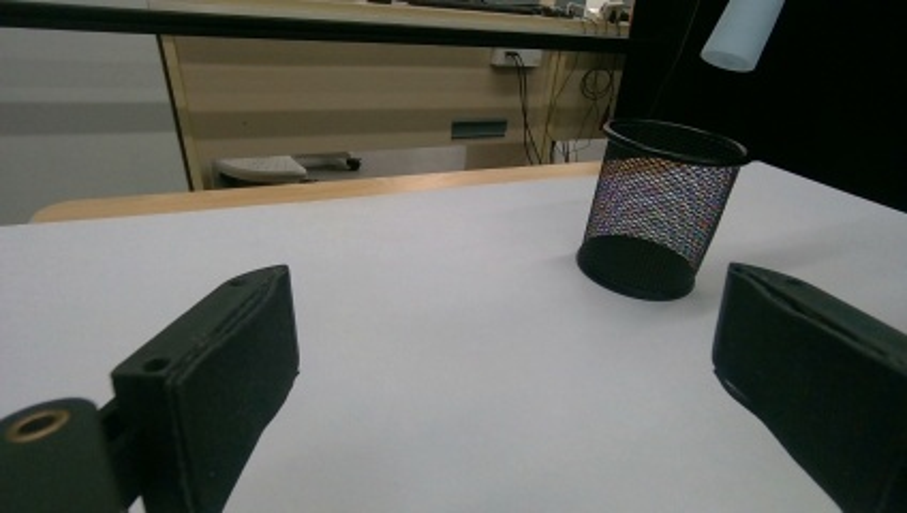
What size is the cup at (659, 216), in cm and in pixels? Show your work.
Physical size ≈ 12.4 cm
Opposite edges: (641, 298), (680, 125)
Size in the image = √((680 - 641)² + (298 - 125)²) = 177 px
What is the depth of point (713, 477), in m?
0.190
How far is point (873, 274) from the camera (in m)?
0.361
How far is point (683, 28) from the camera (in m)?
1.171
